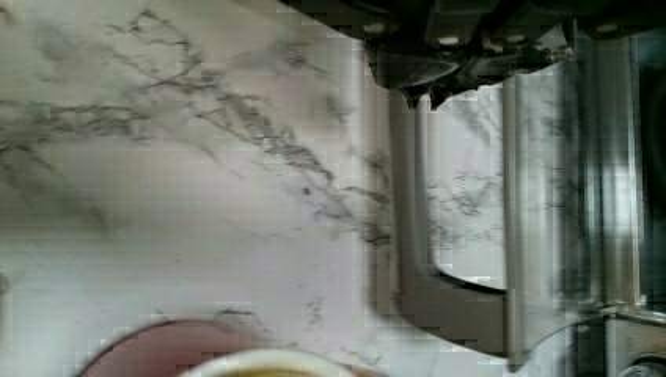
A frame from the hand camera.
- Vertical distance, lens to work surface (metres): 0.218
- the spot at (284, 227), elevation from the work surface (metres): 0.000
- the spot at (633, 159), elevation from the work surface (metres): 0.050
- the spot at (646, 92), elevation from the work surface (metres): 0.045
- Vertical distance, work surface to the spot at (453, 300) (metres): 0.058
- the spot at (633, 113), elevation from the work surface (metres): 0.051
